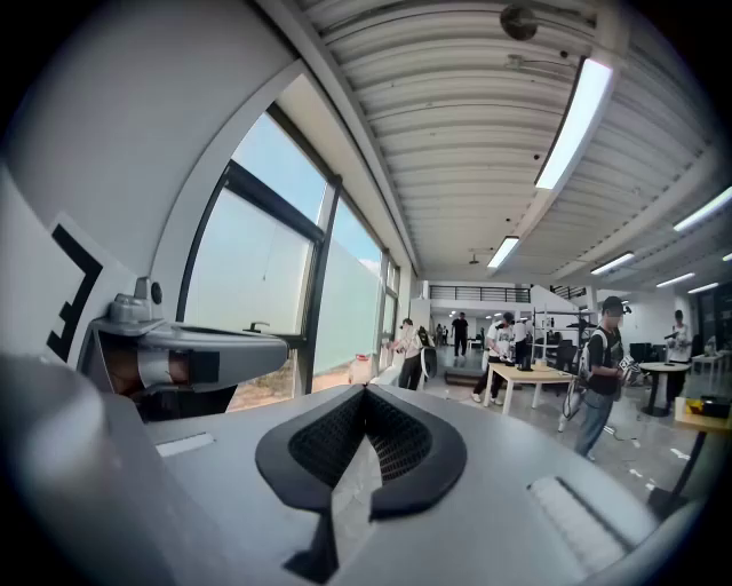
Is pixel [237, 250] farther from the camera than pixel [256, 303], or is it the other way around? Answer: pixel [256, 303]
Find the distance between pixel [365, 316] and the camera. Give it in m. Leave out the unit. Answer: 2.32
Order pixel [400, 235] and pixel [304, 325] by distance to the camera: which is closest? Answer: pixel [304, 325]
I need to know: is pixel [450, 395] nearer the camera than pixel [391, 171] is? Answer: no
Find the real distance, not the image one, between pixel [256, 303] and pixel [450, 395]. Give it in m. Leave out the unit. Answer: 3.29
Not the pixel distance, the real one: how far is pixel [391, 171] from pixel [365, 316] (m)? Leave out the unit. Answer: 1.77
